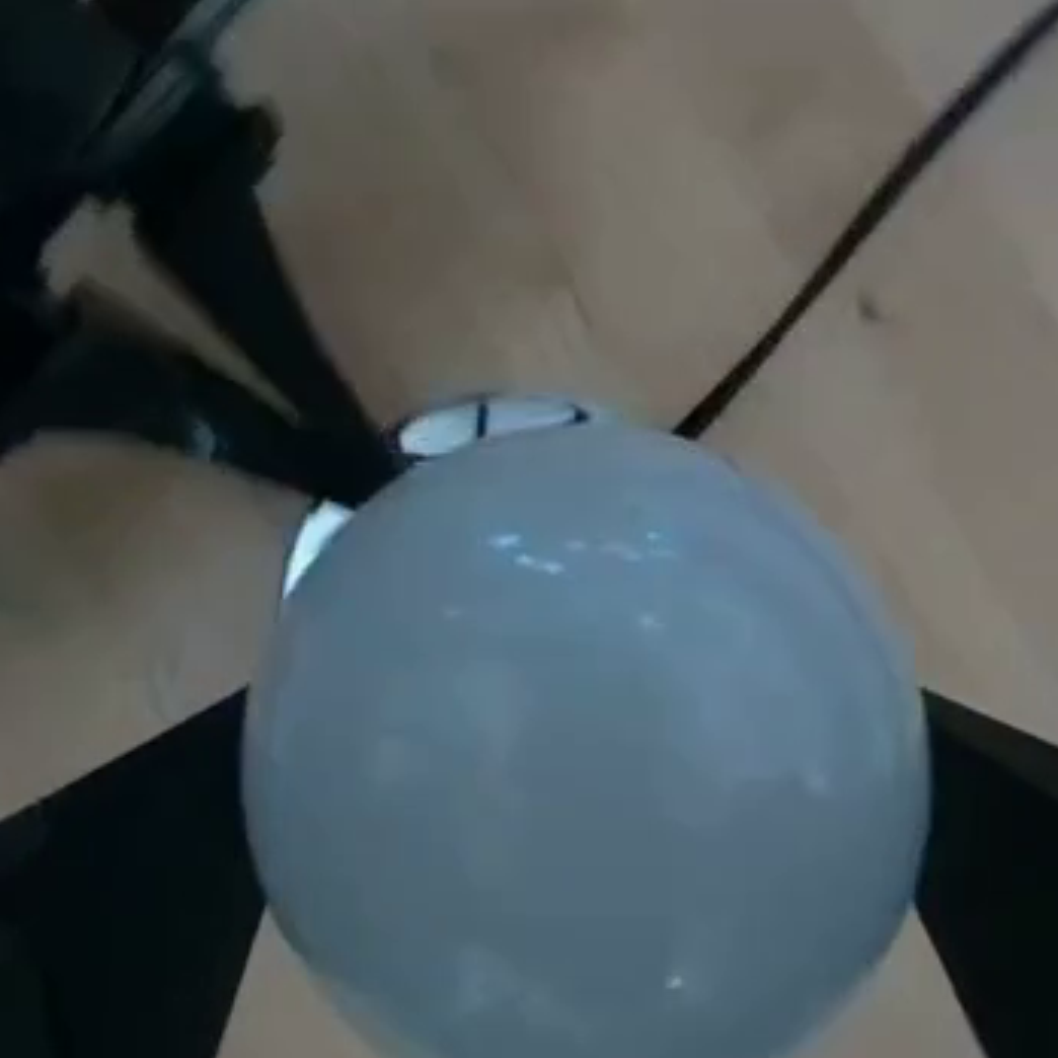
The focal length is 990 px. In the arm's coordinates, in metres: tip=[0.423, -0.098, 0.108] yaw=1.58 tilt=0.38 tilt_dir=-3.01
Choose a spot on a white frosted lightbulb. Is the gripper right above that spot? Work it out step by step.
White frosted lightbulb: at (588, 749)
Where the gripper would land: (583, 709)
Gap right in the image: about -0.001 m
Gap up in the image: about 0.002 m
Image right, in the arm's axes = (cos(yaw), sin(yaw)) = (cos(1.58), sin(1.58)) = (-0.009, 1.000)
Image up, in the arm's axes = (-sin(yaw), cos(yaw)) = (-1.000, -0.009)
Move = gap right * image right + gap up * image up = -0.001 * (-0.009, 1.000) + 0.002 * (-1.000, -0.009) = (-0.002, -0.001) m
New position = tip + move = (0.423, -0.098) + (-0.002, -0.001) = (0.421, -0.099) m
Length of the move = sqrt((-0.002)^2 + (-0.001)^2) = 0.002 m
Lined up (within 0.02 m)? 0.002 < 0.02, so yes
